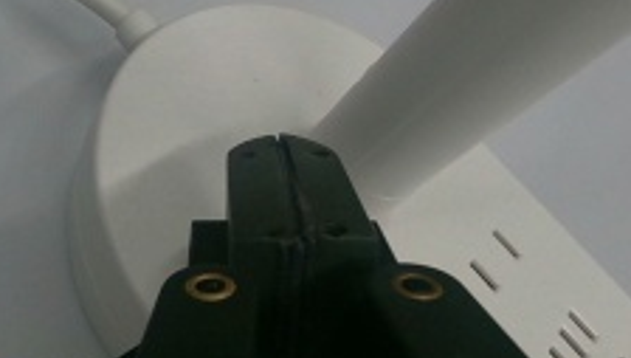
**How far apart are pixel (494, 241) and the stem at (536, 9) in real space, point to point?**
~77 mm

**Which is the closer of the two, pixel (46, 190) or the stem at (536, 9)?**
The stem at (536, 9)

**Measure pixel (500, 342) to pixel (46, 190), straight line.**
~103 mm

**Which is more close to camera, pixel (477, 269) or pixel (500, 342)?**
Pixel (500, 342)

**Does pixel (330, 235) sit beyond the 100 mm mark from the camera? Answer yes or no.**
No

